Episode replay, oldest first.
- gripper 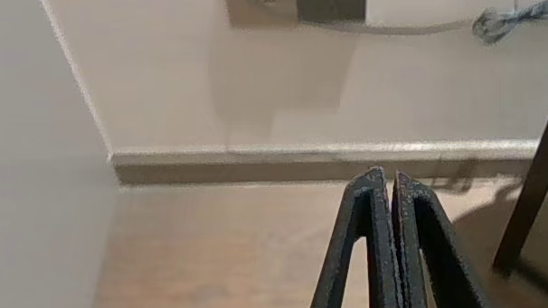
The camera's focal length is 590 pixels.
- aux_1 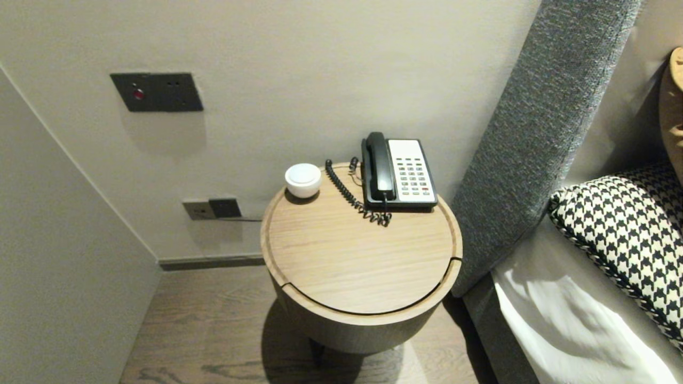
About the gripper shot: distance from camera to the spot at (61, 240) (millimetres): 725
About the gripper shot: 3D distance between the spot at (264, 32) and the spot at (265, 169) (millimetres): 239
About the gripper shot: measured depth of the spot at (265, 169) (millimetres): 903
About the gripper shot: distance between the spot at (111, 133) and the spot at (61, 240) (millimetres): 203
